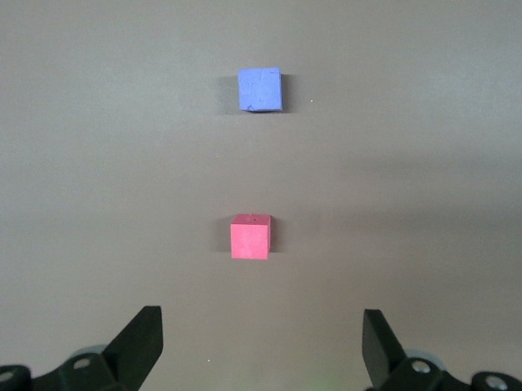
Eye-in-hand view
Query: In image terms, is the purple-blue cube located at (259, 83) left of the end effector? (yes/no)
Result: Yes
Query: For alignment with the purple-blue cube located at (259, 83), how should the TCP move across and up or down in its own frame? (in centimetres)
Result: 2.7 centimetres left, 20.2 centimetres up
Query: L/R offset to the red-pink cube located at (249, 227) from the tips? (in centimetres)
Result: 4.7 centimetres left
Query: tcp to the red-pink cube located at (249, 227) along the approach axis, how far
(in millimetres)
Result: 386 millimetres
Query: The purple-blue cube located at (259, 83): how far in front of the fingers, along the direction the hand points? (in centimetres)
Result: 35.5 centimetres
